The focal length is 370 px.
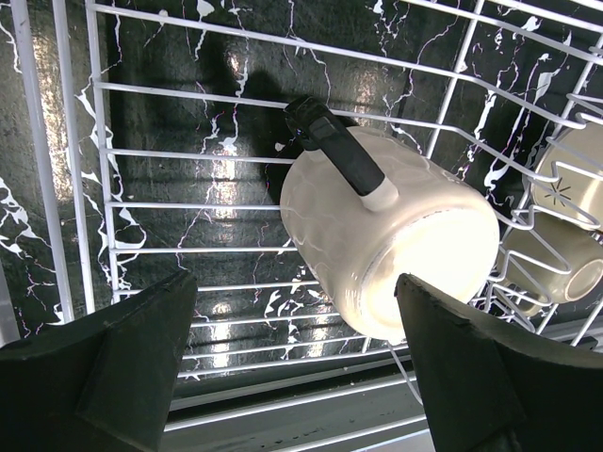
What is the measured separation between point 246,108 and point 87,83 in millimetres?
80

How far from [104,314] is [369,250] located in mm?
94

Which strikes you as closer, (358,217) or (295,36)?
(358,217)

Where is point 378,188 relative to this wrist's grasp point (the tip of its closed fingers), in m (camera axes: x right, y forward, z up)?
(0.031, -0.006, 0.035)

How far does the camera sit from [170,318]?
0.115 meters

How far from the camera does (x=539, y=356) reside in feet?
0.212

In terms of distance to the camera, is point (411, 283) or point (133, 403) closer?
point (133, 403)

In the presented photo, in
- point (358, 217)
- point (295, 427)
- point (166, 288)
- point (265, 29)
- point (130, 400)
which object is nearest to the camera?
point (130, 400)

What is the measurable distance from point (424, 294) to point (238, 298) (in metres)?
0.179

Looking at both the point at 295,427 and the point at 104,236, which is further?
the point at 295,427

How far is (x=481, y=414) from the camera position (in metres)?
0.080

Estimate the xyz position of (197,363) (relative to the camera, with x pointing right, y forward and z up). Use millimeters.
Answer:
(-83, 289, -106)

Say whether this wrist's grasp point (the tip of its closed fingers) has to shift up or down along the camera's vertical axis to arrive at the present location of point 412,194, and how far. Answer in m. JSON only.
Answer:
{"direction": "up", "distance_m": 0.033}

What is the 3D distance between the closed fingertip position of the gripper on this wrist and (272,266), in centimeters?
12.2

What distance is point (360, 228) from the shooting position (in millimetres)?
149

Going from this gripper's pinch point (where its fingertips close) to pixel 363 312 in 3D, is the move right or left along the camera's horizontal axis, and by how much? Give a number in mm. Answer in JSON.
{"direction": "right", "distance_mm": 28}

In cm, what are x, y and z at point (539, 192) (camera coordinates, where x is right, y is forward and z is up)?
(18.1, 27.8, 2.8)

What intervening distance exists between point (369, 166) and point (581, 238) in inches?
9.05

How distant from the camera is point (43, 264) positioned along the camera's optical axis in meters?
0.212

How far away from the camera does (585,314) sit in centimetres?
48.8

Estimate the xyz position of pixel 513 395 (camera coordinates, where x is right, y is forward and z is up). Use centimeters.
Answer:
(4.0, 6.9, -3.1)

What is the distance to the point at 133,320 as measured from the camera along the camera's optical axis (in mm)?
91

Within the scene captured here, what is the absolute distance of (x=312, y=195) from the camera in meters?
0.183

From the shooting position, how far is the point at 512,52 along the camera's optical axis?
0.252 m

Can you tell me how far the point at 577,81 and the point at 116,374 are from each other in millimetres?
359

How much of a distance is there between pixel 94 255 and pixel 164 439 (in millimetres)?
189

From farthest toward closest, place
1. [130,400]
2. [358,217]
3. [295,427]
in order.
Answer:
[295,427]
[358,217]
[130,400]
